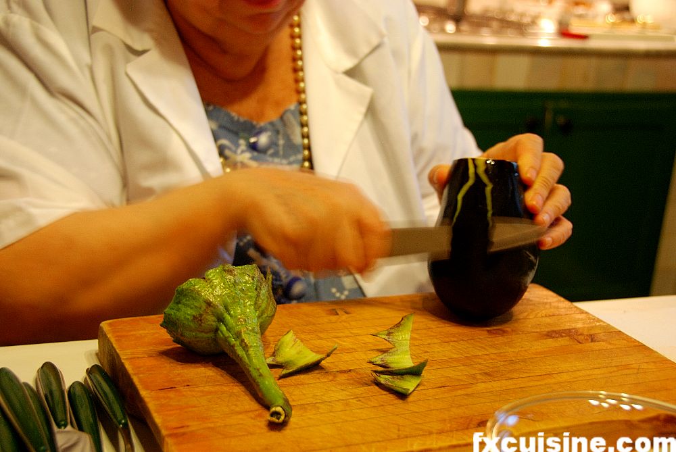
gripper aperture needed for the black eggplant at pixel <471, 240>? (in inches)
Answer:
3.0 in.
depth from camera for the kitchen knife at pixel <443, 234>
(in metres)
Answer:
0.746 m.
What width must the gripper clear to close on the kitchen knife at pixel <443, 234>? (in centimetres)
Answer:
2.1 cm.
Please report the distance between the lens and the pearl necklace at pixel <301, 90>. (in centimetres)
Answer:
99.4 cm.
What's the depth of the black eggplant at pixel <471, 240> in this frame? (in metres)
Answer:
0.735 m.
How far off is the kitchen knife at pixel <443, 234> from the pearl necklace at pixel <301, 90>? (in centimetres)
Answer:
30.6 cm.
